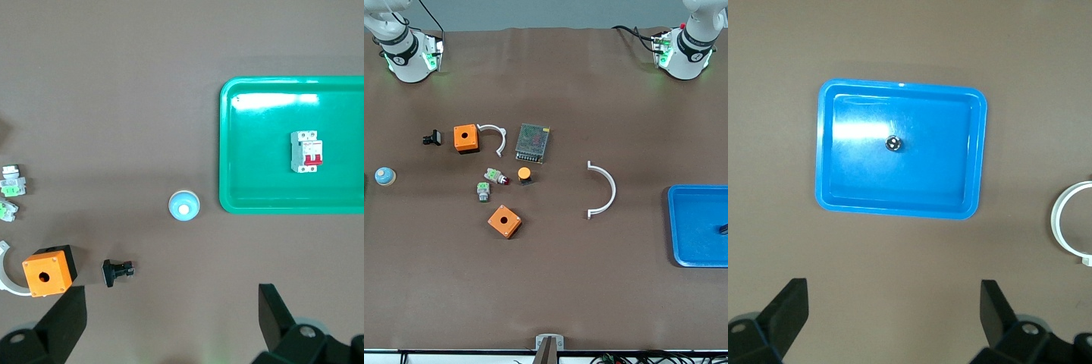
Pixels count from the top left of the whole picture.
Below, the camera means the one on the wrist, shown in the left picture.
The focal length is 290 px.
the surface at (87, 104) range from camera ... 58.4 centimeters
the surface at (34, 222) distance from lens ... 63.4 centimeters
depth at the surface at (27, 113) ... 59.3 centimeters
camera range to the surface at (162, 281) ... 64.7 centimeters
